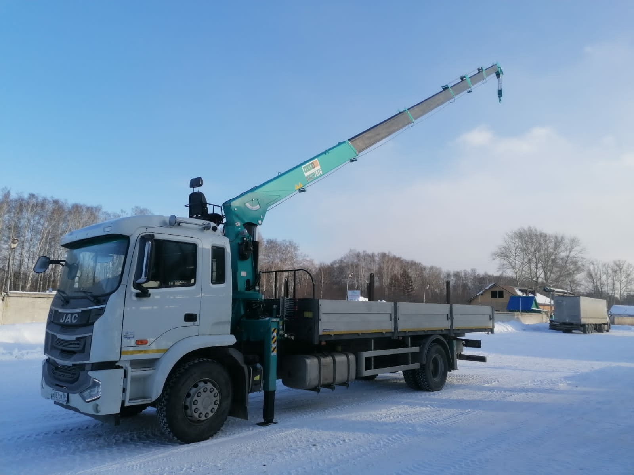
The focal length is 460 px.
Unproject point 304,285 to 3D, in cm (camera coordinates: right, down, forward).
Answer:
(-30, 116, 1089)

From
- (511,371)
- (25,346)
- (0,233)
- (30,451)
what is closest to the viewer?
(30,451)

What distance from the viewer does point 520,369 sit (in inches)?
549

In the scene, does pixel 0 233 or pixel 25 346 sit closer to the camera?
pixel 25 346

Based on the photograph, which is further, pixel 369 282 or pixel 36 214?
pixel 36 214

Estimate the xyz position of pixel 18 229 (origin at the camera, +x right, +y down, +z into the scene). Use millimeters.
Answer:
(-31364, -853, 47906)

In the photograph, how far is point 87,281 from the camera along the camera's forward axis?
6.08 metres

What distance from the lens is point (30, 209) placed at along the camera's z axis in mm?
49125

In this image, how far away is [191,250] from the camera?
655cm

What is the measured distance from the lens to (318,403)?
8.94m

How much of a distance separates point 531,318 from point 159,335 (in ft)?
177

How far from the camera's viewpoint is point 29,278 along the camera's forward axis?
142ft

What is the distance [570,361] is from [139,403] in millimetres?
15365

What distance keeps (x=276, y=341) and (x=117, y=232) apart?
297cm

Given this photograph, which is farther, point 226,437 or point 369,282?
point 369,282

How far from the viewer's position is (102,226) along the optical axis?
625cm

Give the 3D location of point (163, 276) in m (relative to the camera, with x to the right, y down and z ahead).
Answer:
(-2.07, 0.53, 6.15)

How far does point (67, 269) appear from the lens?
6504 millimetres

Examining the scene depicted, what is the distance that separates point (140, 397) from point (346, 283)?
5561 centimetres

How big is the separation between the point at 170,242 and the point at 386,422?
4.37m

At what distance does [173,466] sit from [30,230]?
52.4 meters

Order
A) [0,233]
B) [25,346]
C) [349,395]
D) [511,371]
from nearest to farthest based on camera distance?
[349,395], [511,371], [25,346], [0,233]

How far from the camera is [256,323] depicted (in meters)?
7.42
